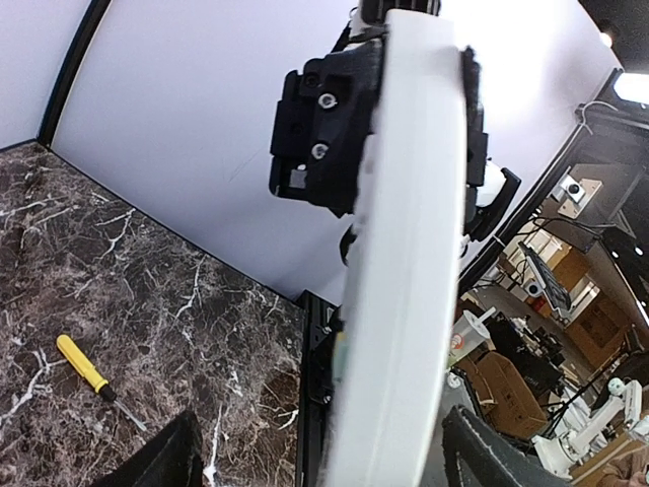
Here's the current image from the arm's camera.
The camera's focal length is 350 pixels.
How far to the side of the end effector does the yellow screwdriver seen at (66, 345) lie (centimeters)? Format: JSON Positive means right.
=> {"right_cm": -28.9}
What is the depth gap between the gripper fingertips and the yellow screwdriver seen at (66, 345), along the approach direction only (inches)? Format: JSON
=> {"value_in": 7.0}
